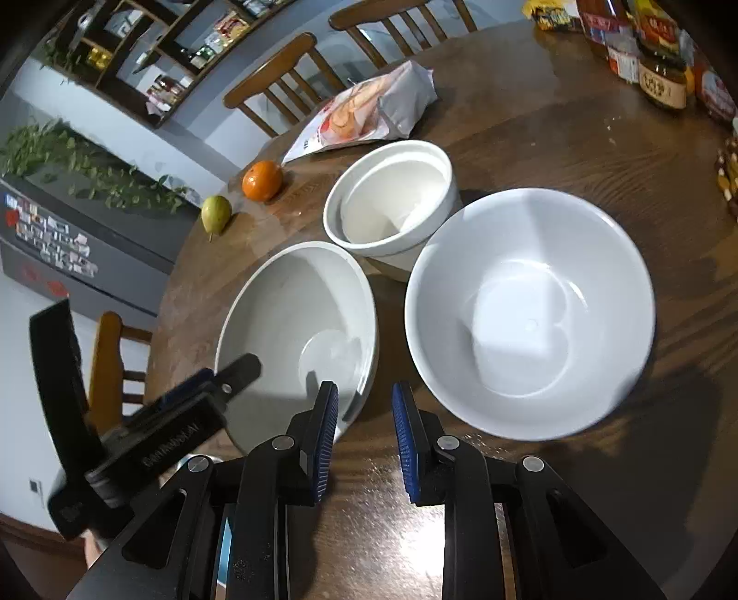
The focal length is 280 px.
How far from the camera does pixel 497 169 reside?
0.188 metres

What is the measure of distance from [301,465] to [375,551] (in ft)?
0.437

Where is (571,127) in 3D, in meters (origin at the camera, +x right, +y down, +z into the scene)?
(0.179, -0.164, 0.158)

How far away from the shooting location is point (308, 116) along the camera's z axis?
44.1cm

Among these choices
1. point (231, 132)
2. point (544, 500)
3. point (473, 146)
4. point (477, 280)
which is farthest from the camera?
point (231, 132)

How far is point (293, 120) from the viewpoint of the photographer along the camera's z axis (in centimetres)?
93.8

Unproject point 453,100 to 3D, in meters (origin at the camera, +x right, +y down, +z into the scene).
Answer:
(0.099, -0.246, 0.246)

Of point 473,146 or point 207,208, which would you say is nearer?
point 473,146

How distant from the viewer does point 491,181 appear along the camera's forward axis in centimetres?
18.9

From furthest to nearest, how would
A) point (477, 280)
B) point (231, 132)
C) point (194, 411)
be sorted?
point (231, 132) > point (477, 280) > point (194, 411)

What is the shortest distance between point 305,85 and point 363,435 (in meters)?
1.181

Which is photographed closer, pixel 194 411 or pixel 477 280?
pixel 194 411

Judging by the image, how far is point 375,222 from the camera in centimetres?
19.7

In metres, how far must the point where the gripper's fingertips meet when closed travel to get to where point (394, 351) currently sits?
0.062

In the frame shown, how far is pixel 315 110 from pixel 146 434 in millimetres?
560

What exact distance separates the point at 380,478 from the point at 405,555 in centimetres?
5.7

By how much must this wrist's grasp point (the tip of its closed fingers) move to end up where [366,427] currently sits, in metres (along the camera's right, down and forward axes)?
(-0.001, 0.037, 0.050)

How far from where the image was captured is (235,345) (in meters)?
0.200

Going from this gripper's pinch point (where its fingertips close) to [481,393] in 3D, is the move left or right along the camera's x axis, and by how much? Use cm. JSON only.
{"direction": "right", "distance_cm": 5.6}

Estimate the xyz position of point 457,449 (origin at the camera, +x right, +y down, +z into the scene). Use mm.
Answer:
(27, 40, 75)

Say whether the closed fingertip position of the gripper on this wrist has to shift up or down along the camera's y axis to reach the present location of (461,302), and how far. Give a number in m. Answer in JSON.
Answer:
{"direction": "up", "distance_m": 0.044}

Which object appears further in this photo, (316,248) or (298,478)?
(316,248)

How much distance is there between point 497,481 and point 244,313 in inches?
7.75

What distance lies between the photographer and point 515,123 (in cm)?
19.2

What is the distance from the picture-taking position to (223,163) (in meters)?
1.196

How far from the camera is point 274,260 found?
0.633 ft

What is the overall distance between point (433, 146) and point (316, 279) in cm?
11.7
